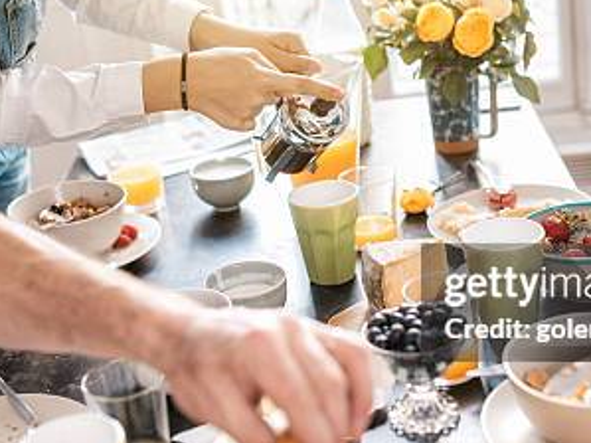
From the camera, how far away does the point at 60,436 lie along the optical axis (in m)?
0.97

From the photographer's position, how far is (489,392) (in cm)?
115

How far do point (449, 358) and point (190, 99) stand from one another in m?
0.69

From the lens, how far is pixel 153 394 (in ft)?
3.46

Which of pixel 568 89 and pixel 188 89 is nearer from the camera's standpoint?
pixel 188 89

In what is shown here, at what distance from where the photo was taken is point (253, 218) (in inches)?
67.3

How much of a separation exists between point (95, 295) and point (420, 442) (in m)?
0.35

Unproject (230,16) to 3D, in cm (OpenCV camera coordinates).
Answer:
(-18, -56, 287)

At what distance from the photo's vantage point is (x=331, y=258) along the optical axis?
143cm

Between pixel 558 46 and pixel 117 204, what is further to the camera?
pixel 558 46

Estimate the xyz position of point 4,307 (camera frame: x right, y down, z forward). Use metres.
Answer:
(-0.28, 0.08, 1.03)

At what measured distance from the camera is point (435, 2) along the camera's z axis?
1.71 m

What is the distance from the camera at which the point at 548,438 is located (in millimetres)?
1029

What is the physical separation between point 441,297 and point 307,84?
404 millimetres

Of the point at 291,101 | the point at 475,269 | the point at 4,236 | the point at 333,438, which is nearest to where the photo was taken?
the point at 333,438

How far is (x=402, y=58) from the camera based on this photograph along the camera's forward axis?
5.77ft

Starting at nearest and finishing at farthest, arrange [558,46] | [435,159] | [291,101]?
1. [291,101]
2. [435,159]
3. [558,46]

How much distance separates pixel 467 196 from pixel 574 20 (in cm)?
137

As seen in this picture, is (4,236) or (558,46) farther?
(558,46)

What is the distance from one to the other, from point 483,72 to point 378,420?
0.82 metres

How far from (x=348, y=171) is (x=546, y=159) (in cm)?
39

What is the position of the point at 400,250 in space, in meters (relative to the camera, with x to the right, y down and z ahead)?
(0.13, 0.04, 1.32)

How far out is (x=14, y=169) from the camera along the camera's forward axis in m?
1.92
